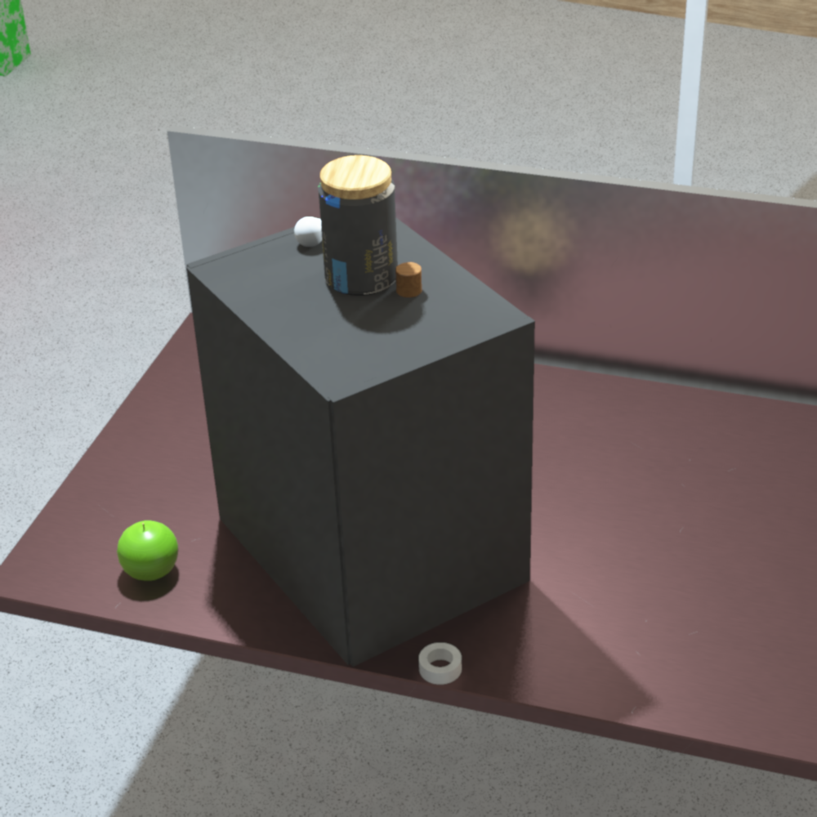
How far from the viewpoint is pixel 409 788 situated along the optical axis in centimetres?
278.8

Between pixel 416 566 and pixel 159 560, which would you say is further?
pixel 159 560

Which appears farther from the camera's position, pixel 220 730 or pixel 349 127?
pixel 349 127

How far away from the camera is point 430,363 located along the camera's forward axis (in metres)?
1.805

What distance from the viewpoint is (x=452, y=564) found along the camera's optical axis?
200.2cm

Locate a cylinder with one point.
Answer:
(408, 279)

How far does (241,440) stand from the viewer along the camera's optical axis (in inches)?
80.25

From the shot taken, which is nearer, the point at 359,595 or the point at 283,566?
the point at 359,595

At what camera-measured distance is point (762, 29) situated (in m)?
5.268

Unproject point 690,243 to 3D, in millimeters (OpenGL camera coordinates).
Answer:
(406, 238, -2325)

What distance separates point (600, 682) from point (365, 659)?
0.290 metres

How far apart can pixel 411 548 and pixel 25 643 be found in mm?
1403

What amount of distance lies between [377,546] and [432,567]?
0.343 feet

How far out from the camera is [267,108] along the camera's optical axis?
16.159ft

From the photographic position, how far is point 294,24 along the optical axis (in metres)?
5.430

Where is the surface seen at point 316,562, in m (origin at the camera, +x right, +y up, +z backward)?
(-0.111, -0.187, -1.962)

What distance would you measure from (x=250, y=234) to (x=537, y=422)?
55.7 centimetres

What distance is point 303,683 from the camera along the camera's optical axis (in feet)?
9.827
